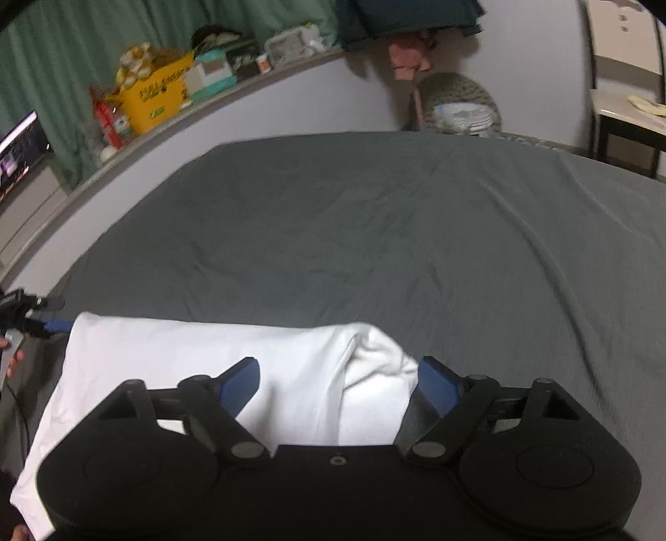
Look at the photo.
d(the dark grey sheet @ (375, 233), the spot at pixel (364, 378)) (cm) = 18.6
estimated 3D distance, the spot at pixel (479, 261) to the spot at pixel (407, 95) (cm) = 167.2
camera range to the spot at pixel (371, 113) (cm) = 147.2
